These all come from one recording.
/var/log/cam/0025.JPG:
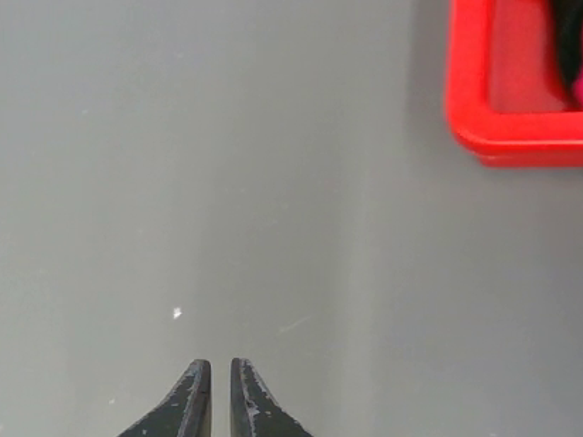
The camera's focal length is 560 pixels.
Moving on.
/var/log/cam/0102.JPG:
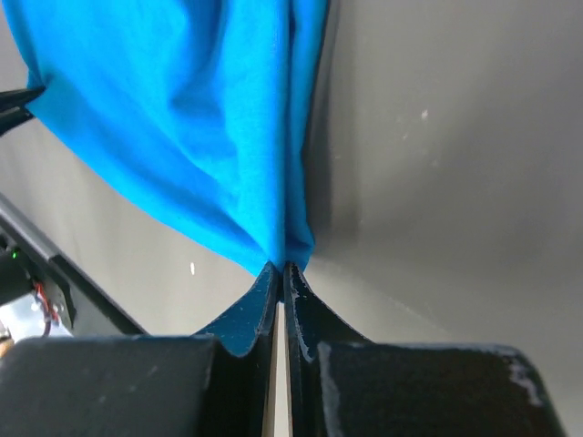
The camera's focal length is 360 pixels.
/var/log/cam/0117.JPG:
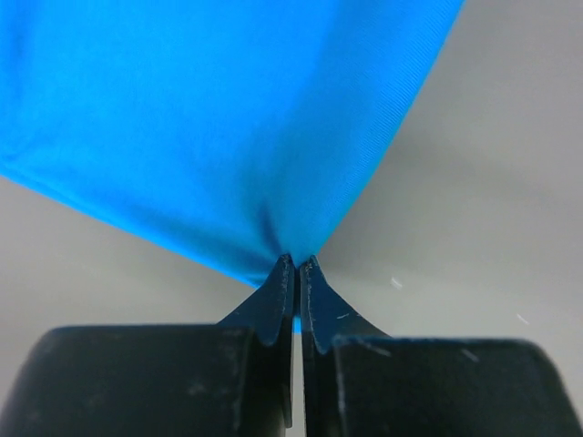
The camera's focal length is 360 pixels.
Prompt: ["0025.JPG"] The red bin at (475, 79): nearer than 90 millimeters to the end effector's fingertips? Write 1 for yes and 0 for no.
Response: 0

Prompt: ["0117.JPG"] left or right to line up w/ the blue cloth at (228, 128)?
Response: left

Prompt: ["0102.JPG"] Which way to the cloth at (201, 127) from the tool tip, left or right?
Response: left

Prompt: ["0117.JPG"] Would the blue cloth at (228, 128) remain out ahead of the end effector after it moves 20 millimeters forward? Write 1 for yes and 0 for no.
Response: 1

